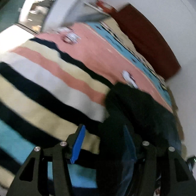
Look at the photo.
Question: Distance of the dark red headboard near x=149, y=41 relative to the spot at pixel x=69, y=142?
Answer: roughly 154.3cm

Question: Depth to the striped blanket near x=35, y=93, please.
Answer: roughly 17.9cm

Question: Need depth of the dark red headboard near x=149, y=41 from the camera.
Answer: roughly 103.9cm

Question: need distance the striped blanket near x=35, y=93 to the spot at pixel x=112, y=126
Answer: roughly 18.7cm

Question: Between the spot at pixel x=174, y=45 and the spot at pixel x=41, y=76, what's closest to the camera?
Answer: the spot at pixel x=41, y=76

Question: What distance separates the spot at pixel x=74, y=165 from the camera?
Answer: roughly 14.3cm

